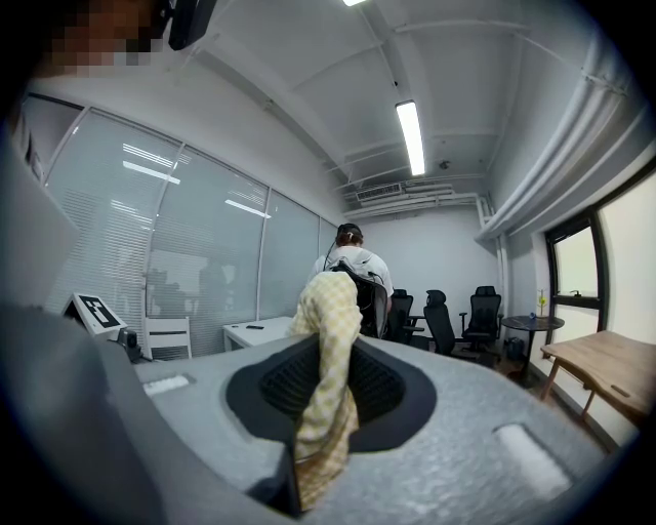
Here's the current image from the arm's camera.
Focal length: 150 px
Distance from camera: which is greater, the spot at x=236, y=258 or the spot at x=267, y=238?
the spot at x=267, y=238
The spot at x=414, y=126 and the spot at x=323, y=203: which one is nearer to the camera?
the spot at x=414, y=126
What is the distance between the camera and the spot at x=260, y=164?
1.89 meters
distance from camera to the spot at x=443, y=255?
2.91 meters
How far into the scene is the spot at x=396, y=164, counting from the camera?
2.82 meters
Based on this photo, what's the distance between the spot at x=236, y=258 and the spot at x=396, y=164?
3.40 meters
